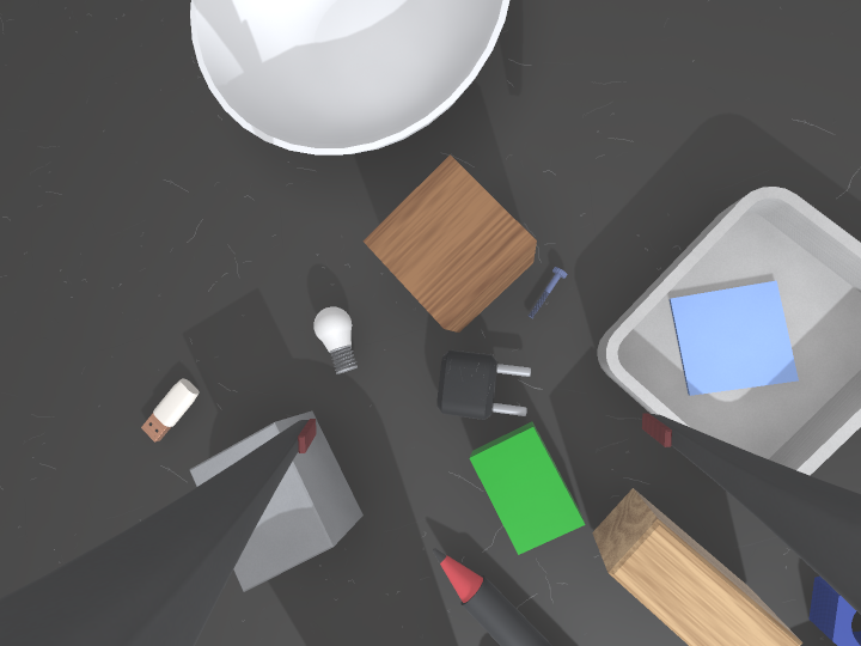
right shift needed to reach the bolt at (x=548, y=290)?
Yes
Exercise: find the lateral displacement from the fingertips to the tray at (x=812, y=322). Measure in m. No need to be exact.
right by 0.16
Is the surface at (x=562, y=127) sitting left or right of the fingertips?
right
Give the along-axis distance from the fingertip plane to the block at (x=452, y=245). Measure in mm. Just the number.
59
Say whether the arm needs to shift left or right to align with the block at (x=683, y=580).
right
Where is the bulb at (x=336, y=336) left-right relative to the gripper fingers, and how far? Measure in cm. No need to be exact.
left by 6
